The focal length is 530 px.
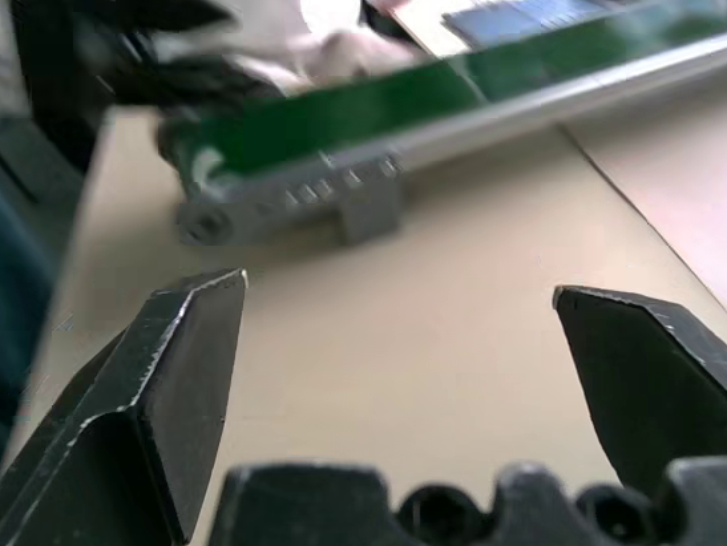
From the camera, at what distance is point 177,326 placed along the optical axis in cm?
7.0

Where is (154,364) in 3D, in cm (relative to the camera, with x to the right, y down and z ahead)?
(-2.5, 1.1, 6.4)

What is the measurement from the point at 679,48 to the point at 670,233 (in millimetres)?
147

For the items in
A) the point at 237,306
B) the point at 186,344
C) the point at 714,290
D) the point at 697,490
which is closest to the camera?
the point at 697,490

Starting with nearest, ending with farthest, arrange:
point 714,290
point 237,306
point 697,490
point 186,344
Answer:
1. point 697,490
2. point 186,344
3. point 237,306
4. point 714,290

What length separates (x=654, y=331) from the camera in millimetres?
73

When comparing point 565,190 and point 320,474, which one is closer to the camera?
point 320,474

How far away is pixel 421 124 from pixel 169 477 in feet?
0.961

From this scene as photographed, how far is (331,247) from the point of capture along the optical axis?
1.168 ft

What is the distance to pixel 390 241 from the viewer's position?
1.168ft

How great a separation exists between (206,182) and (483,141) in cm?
17.8

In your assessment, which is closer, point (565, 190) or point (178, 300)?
point (178, 300)

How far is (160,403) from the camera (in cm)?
6.2

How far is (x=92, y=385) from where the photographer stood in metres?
0.062

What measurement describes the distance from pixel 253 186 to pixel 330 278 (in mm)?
80

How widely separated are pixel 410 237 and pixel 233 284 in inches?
10.60

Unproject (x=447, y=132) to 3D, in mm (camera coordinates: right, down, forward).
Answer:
(52, -88, 326)

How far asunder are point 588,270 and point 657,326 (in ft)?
0.896

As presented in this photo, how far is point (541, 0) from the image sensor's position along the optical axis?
787 mm

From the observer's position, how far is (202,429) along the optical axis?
7.6 cm

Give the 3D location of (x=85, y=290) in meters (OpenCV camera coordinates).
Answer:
(-0.184, 0.011, 0.348)

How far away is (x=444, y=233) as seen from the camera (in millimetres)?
358

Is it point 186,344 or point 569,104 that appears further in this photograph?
point 569,104
